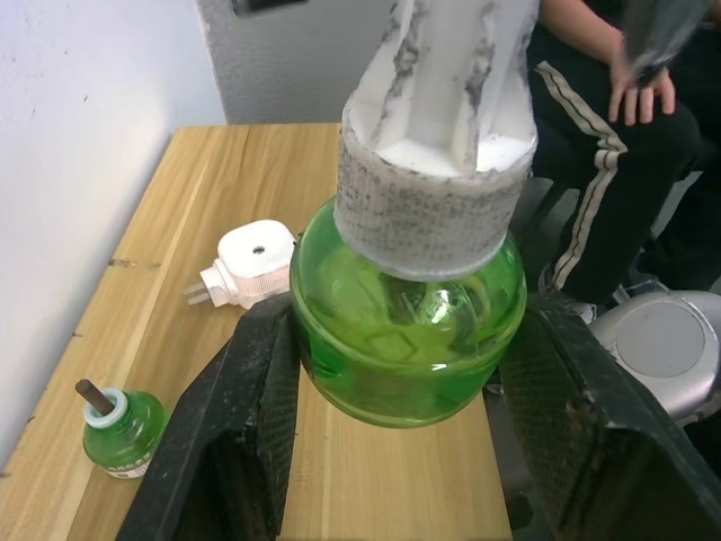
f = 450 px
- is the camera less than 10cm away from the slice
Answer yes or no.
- I don't see a slice.
- Where in the image do you see a desk, and how far from the camera (in centimetres)?
- (215, 192), 44.6cm
- Compare the depth of point (104, 507) and the mosquito repellent heater; which is closer to the camera?
- point (104, 507)
